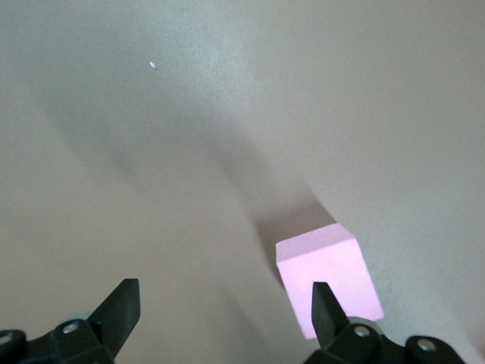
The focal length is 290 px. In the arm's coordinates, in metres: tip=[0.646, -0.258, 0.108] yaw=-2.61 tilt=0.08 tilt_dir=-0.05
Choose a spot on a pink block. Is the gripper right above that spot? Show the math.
Pink block: pixel (326, 254)
Going straight down, the gripper lands at: (241, 245)
Error right in the picture ≈ 0.066 m
Error up in the picture ≈ 0.008 m, ignoring height (the point only appears below the landing spot because of the viewpoint)
Picture right, in the arm's axes = (cos(yaw), sin(yaw)) = (cos(-2.61), sin(-2.61)) = (-0.862, -0.507)
Picture up, in the arm's axes = (-sin(yaw), cos(yaw)) = (0.507, -0.862)
Move = error right × picture right + error up × picture up = 0.066 × (-0.862, -0.507) + 0.008 × (0.507, -0.862) = (-0.053, -0.040) m
Goal = tip + move = (0.646, -0.258) + (-0.053, -0.040) = (0.593, -0.298) m
Distance to move = √((-0.053)² + (-0.040)²) = 0.066 m
Lined up (within 0.02 m)? 0.066 ≥ 0.02, so no
